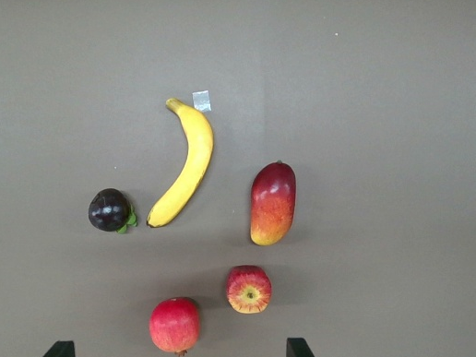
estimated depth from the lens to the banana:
513mm
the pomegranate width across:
75mm
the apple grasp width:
65mm
